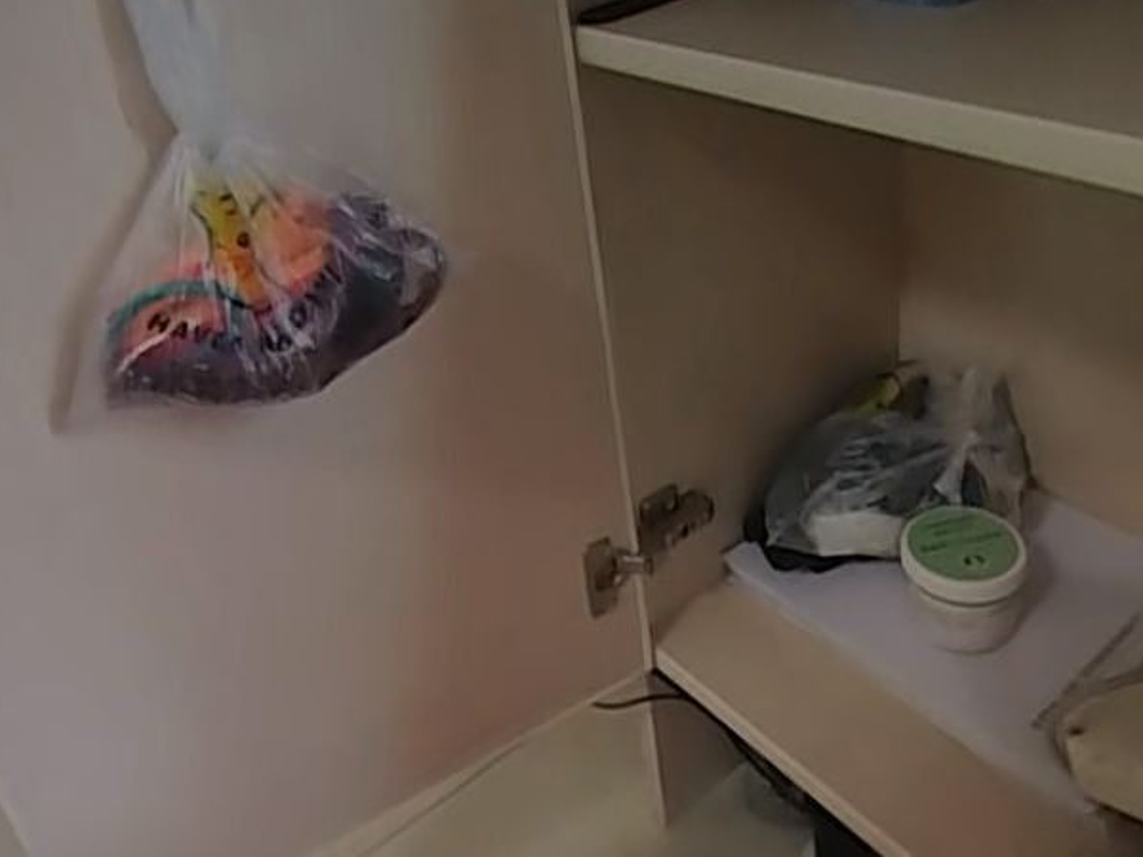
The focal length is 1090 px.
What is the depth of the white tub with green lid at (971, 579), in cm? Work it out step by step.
Edge pixels: (964, 506), (964, 654)
Actual span: about 10.0 cm
Span in pixels = 654 - 506 = 148 px
Distance = focal length * actual span / span in pixels = 1090 * 10.0 / 148 = 73.6 cm
